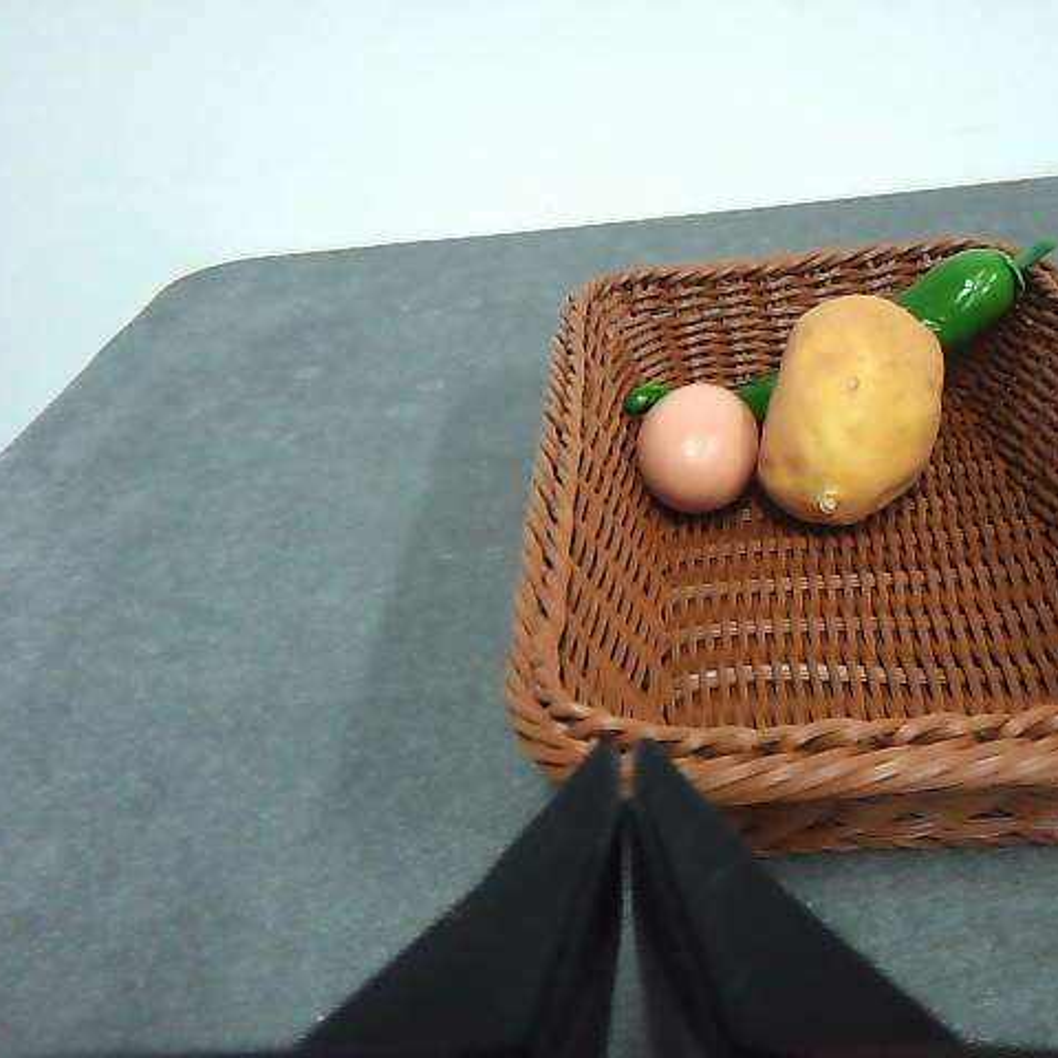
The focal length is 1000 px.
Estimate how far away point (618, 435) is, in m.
0.36
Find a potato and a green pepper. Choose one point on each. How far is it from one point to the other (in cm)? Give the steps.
Potato: at (854, 413), depth ≈ 31.0 cm
Green pepper: at (970, 287), depth ≈ 38.8 cm
Difference in the image plane ≈ 8.5 cm
Depth difference = 38.8 - 31.0 = 7.8 cm
Total distance = sqrt(difference in the image plane^2 + depth difference^2) = sqrt(8.5^2 + 7.8^2) = 11.5 cm
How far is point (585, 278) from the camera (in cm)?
62.5
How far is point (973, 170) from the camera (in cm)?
71.1
